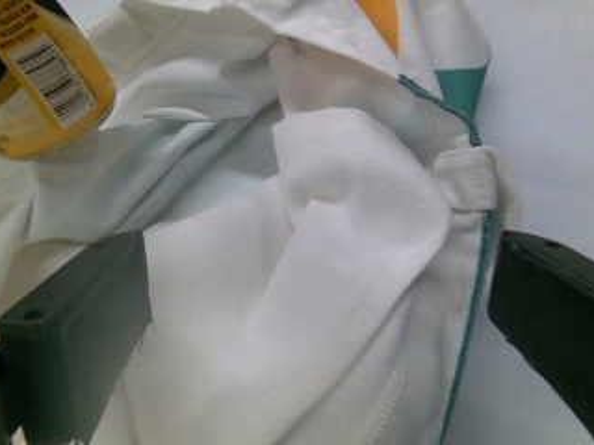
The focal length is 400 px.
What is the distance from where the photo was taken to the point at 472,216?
15.3 centimetres

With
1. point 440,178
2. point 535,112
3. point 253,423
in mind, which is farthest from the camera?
point 535,112

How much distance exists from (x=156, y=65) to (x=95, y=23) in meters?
0.043

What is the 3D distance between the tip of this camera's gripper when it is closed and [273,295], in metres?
0.046

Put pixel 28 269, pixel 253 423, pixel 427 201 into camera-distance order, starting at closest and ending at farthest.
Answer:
pixel 253 423 < pixel 427 201 < pixel 28 269

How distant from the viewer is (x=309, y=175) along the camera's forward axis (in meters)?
0.161

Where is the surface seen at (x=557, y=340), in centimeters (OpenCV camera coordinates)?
(4.9, 2.2, 7.8)

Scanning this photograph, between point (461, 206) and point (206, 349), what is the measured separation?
106 millimetres

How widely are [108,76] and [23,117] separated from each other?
38mm

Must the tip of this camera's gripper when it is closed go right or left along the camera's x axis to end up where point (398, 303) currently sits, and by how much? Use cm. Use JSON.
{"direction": "right", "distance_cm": 2.5}

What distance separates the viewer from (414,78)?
0.192m

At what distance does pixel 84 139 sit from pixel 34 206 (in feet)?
0.129

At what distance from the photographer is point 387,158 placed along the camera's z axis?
5.72 inches

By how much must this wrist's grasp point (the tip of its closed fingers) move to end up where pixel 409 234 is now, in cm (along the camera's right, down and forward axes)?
(3.3, -0.2, 2.4)

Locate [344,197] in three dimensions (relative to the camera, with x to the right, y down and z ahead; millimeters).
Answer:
(18, -9, 153)

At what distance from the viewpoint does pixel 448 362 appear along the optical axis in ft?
0.439

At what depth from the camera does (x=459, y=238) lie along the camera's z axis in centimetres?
15.4

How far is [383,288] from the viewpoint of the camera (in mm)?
125

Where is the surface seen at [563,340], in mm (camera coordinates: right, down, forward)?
(49, 22, 76)

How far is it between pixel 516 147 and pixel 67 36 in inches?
8.48

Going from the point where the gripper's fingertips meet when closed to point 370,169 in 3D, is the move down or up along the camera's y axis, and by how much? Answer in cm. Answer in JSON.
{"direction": "up", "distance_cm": 2.5}

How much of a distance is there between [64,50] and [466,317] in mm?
181

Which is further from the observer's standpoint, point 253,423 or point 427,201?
point 427,201

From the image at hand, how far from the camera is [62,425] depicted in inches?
2.44

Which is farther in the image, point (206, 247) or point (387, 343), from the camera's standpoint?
point (206, 247)

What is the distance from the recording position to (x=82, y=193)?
186 mm

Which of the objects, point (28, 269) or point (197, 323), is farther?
point (28, 269)
